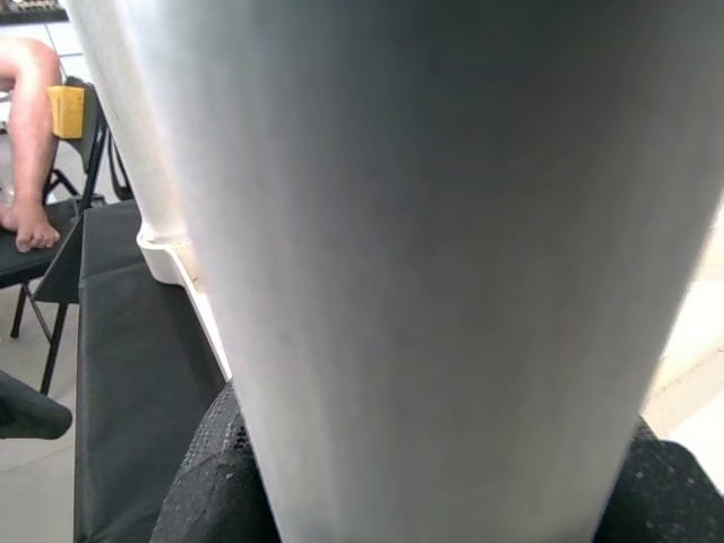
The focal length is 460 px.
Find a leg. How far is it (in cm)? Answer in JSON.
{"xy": [419, 260], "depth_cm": 4.9}
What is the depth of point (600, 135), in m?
0.044
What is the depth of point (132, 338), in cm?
31.7
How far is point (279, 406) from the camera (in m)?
0.060
